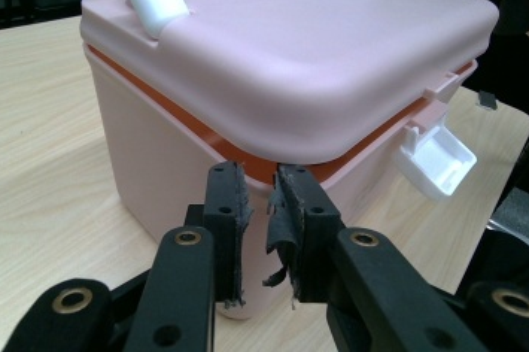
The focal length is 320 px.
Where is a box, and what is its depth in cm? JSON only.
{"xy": [261, 79], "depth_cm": 9.2}
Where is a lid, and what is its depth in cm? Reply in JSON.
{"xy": [294, 69], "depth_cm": 9.2}
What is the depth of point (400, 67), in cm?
11.6
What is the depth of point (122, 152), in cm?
20.2
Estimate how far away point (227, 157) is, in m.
0.11
